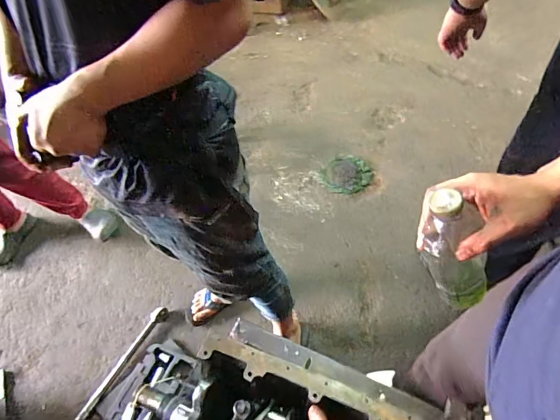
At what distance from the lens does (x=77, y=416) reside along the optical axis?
123.5cm

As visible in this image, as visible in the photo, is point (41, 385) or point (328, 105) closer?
point (41, 385)

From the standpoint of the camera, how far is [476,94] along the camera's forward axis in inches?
79.65

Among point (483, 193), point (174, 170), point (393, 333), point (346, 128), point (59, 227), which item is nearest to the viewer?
point (483, 193)

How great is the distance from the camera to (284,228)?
1.585 m

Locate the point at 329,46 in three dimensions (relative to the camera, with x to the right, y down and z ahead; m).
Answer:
(0.317, -1.042, 2.416)

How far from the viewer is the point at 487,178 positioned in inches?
15.36

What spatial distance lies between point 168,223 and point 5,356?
1.135 metres

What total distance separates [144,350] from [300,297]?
1.871 ft

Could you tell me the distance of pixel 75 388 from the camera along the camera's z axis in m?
1.330

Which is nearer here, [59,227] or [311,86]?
[59,227]

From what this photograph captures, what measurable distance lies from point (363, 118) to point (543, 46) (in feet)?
3.829

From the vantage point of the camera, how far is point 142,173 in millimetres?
684

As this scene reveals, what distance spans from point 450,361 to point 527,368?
0.401 meters

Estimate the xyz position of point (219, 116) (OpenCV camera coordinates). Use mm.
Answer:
(-114, -177, 723)

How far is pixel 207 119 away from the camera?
69.3cm

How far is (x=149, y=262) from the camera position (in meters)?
1.602

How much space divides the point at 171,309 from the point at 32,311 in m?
0.571

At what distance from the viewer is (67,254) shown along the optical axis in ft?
5.375

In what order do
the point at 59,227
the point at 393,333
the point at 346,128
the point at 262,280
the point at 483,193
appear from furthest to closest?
the point at 346,128, the point at 59,227, the point at 393,333, the point at 262,280, the point at 483,193

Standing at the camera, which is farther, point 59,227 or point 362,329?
point 59,227

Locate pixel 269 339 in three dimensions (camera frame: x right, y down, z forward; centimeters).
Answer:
(-2.6, 34.6, 101.8)

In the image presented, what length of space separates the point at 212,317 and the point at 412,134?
4.192 feet
